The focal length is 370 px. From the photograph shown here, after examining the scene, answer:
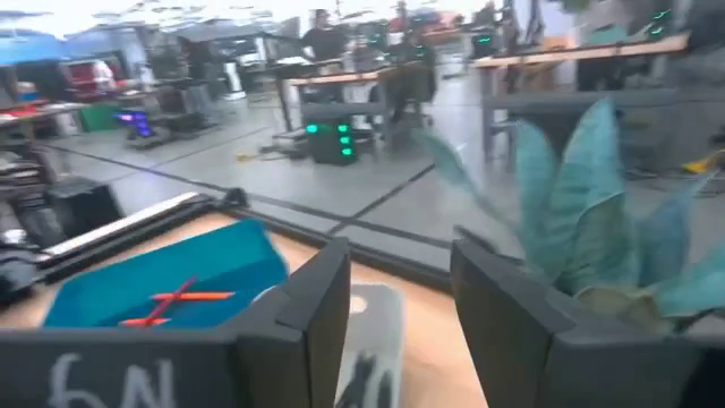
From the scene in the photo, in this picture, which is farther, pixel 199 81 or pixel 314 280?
pixel 199 81

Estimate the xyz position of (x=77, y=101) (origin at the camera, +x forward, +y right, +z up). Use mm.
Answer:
(4513, -3509, 1257)

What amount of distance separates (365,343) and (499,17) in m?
3.300

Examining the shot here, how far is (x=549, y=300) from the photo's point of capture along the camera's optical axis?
7.2 cm

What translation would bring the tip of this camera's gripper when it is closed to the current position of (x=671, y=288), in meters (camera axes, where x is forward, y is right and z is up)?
(0.061, 0.133, -0.021)

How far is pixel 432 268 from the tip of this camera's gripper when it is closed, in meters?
0.365

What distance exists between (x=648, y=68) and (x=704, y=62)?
480mm

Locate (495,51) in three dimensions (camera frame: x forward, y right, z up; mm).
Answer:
(2879, 1048, 1188)

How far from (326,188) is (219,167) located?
175.0cm

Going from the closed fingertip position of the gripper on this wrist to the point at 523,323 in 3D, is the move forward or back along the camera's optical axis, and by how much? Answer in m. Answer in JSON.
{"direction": "back", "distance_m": 0.042}

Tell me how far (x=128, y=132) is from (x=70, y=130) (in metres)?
0.629

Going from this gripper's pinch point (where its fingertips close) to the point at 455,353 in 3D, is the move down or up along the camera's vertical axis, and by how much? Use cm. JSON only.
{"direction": "down", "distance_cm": 12.7}

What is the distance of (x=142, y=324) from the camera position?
453 millimetres

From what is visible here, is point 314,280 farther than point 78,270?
No

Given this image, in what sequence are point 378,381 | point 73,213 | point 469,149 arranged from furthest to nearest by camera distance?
point 469,149 > point 73,213 > point 378,381

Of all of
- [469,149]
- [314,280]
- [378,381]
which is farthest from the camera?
[469,149]

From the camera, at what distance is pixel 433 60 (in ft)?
11.927

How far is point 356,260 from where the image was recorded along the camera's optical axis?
528 mm

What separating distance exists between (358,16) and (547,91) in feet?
6.542

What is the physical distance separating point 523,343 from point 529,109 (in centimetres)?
293.3

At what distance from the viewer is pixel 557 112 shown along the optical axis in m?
2.520

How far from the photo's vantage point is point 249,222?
0.553 m

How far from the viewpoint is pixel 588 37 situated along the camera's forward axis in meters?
2.571

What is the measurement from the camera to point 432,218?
251.2 centimetres

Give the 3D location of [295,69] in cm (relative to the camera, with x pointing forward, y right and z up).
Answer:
(399.4, -72.3, 144.6)

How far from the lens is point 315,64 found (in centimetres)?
381.0

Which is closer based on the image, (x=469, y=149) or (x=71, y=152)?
(x=469, y=149)
